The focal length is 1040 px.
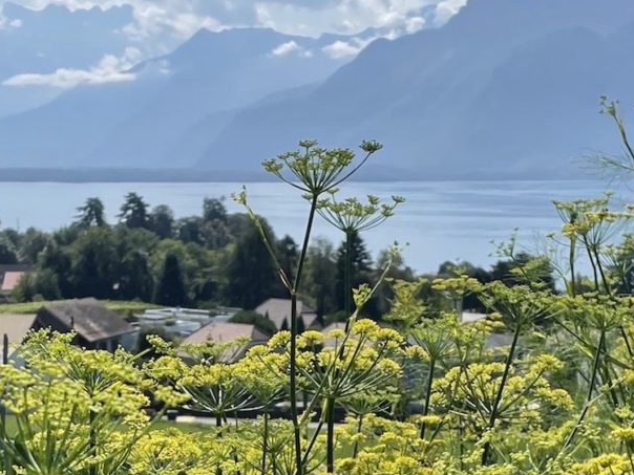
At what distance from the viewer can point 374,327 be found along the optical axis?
70.4 inches

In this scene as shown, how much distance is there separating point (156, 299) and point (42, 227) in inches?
839

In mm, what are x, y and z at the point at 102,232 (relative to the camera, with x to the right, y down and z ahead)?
(-5748, -141, 27780)

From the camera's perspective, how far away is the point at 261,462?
180cm

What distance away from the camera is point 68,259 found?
27910mm

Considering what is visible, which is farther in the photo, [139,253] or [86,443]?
[139,253]

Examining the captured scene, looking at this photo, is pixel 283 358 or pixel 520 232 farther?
pixel 520 232

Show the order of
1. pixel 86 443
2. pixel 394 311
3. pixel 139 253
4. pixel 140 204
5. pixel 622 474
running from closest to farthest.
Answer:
pixel 86 443 < pixel 622 474 < pixel 394 311 < pixel 139 253 < pixel 140 204

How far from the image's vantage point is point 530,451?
66.6 inches

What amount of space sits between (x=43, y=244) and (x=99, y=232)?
24.8 ft

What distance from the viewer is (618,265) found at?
2.58m

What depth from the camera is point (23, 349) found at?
1.39 metres

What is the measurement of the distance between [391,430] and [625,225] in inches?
31.1

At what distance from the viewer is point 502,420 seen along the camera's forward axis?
2.47 m

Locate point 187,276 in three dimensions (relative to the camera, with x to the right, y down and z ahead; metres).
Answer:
(-3.04, 0.91, 24.40)

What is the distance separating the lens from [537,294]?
2.14 meters

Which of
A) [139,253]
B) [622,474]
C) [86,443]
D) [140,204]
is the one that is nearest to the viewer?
[86,443]

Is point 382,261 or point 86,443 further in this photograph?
point 382,261

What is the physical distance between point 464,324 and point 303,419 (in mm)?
759

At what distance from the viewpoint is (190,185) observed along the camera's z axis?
255 ft

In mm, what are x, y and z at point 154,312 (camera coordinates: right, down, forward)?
(-3382, 1572, 21671)

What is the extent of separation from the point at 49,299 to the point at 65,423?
2699cm

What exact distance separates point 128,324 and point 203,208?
14182 millimetres
